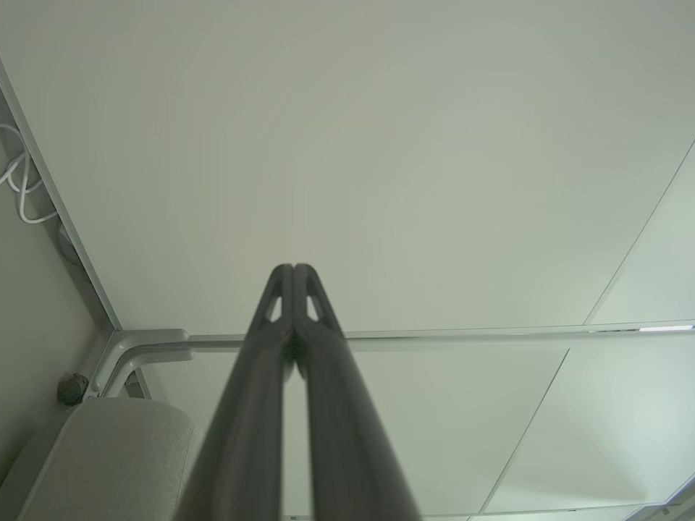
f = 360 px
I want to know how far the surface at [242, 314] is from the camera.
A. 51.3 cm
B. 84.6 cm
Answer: B
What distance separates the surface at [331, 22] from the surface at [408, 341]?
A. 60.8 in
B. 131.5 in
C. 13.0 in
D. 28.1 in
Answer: D
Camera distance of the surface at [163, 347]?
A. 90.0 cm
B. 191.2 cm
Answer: A
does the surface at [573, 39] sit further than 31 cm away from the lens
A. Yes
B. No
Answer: A
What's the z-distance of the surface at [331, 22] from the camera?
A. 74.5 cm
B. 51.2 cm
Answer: B
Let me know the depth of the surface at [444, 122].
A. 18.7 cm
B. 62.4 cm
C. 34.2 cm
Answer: B
